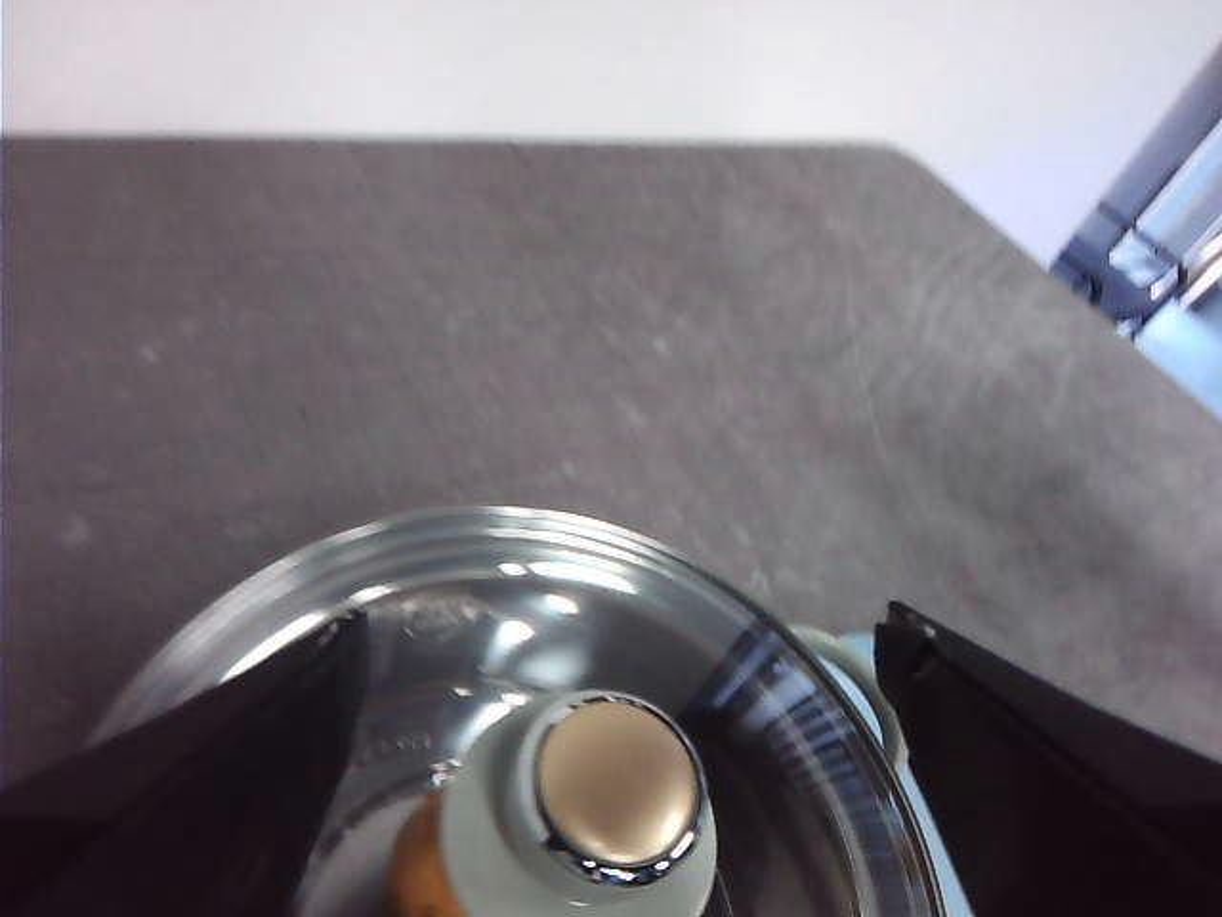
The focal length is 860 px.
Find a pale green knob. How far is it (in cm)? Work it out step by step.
Position in the image: (611, 791)
Endpoints: (556, 724), (678, 847)
Size in the image = √((678 - 556)² + (847 - 724)²) = 173 px
True size ≈ 4.0 cm
Distance from the camera = focal length · true size / size in the image = 860 · 4.0 / 173 = 19.9 cm
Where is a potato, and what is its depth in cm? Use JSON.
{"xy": [415, 866], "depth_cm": 28.3}
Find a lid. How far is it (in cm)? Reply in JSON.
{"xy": [518, 633], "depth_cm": 33.4}
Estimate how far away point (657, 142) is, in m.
0.866
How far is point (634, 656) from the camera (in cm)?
33.6
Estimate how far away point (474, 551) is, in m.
0.319
